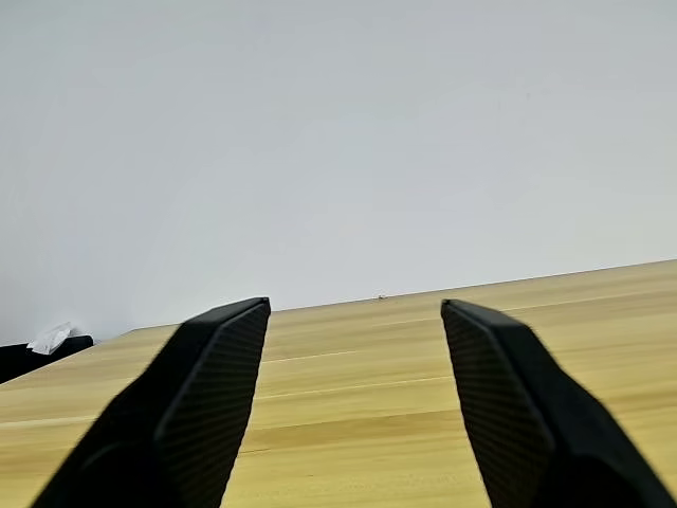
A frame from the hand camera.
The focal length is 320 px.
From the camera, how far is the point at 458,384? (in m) 0.091 metres
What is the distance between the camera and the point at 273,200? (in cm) 72.6 centimetres
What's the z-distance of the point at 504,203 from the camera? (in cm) 69.4 centimetres
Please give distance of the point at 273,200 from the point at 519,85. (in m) 0.561 metres
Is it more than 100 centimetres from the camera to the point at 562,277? no
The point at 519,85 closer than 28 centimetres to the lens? no
